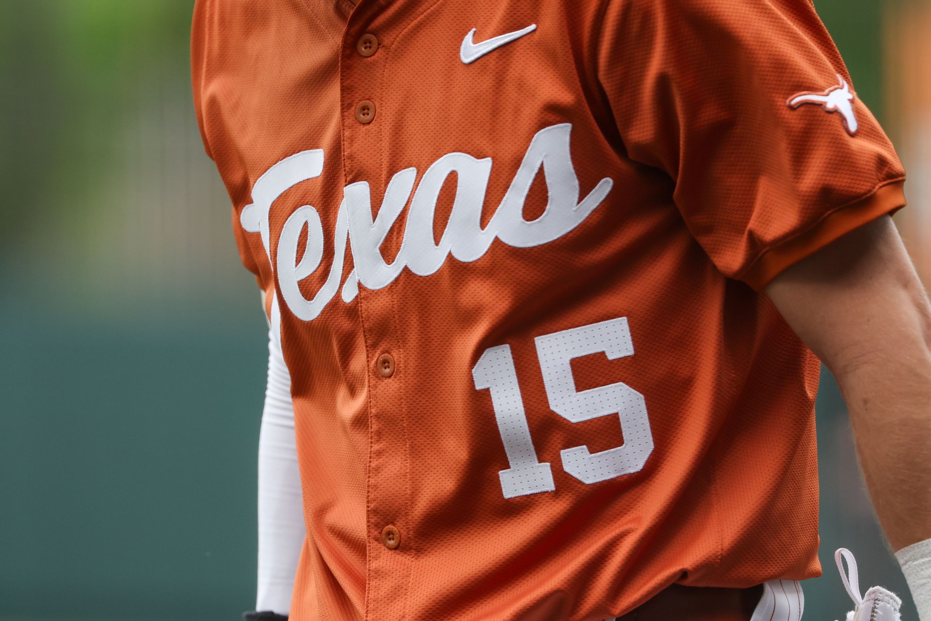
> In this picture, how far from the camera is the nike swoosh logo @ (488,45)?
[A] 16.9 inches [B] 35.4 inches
B
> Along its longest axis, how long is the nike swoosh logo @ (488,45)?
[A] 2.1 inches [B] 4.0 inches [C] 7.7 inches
A
